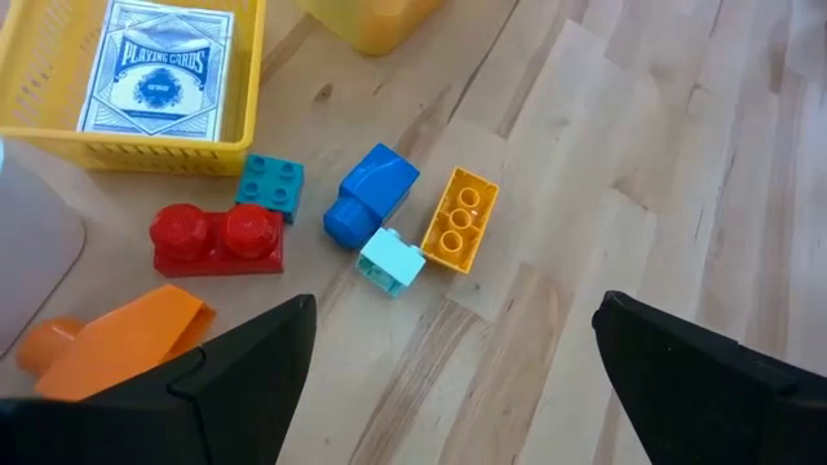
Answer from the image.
### From the camera's view, compared with the yellow rectangular plastic brick seen at (460, 218), is the blue brick seen at (272, 185) right or left?
left

### Would the fingertips overshoot the blue brick seen at (272, 185) if the gripper advanced 9 cm? (yes/no)
no

